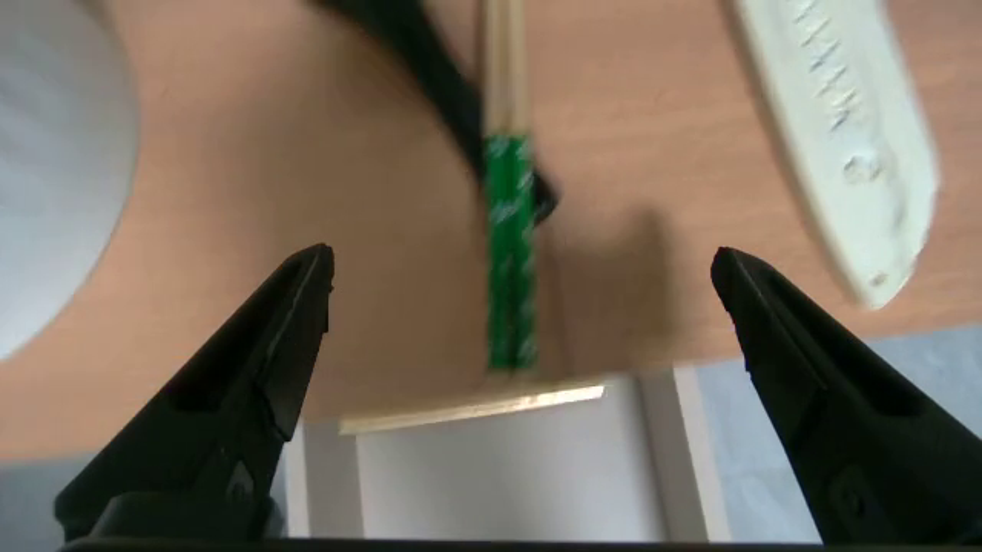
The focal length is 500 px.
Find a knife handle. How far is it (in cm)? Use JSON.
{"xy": [841, 137], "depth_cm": 18.2}
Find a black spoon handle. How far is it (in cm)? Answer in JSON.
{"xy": [416, 72], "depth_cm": 19.6}
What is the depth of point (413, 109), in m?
0.205
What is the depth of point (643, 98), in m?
0.200
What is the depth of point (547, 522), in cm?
53.4
